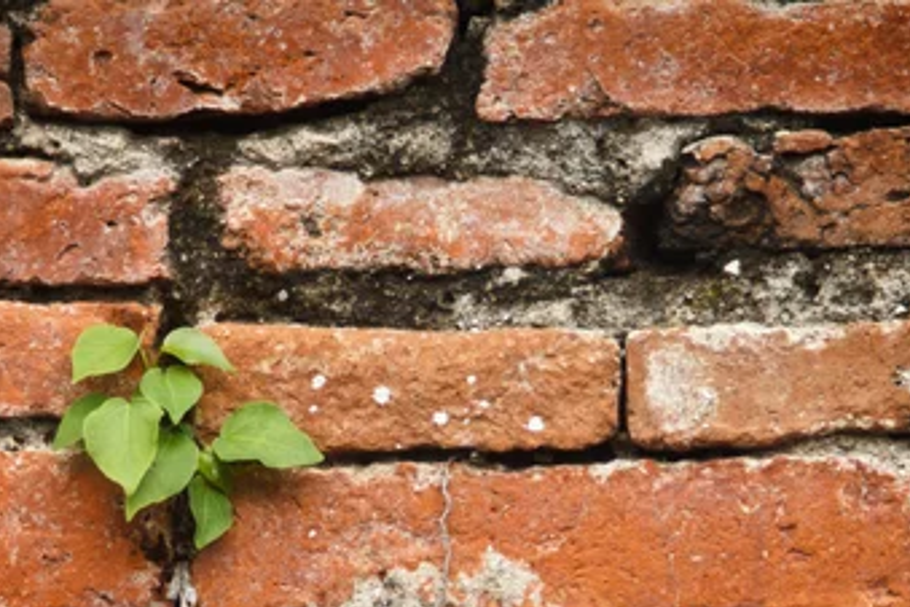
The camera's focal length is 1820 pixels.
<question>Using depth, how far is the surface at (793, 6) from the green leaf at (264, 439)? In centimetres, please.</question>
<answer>16.0cm</answer>
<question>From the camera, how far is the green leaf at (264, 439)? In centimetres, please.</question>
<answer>41.6cm</answer>
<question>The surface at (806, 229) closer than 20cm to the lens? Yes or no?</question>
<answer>no</answer>
